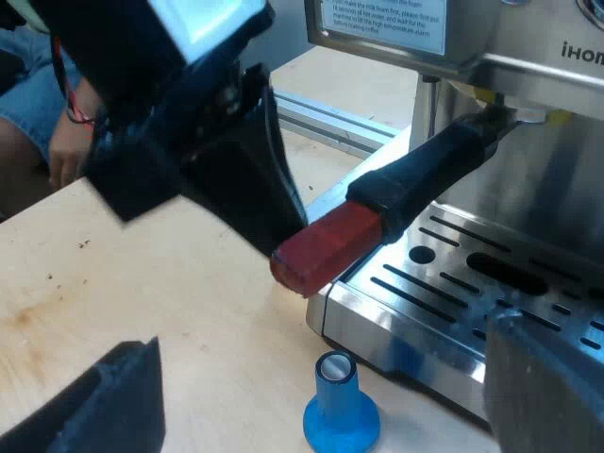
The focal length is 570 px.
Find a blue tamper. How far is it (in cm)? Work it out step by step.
Pixel: (338, 406)
Edge pixels: (309, 401), (374, 401)
Apparent span = 374 - 309 = 65 px
True span ~ 4.3 cm
Depth = focal length * true span / apparent span = 570 * 4.3 / 65 = 37.7 cm
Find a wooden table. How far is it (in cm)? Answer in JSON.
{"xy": [170, 282], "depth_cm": 50.6}
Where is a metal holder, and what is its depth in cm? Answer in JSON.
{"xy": [500, 118], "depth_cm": 28.8}
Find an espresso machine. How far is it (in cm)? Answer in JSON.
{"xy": [528, 57], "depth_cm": 23.1}
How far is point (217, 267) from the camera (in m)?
0.515
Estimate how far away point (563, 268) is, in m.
0.397
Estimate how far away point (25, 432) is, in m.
0.073
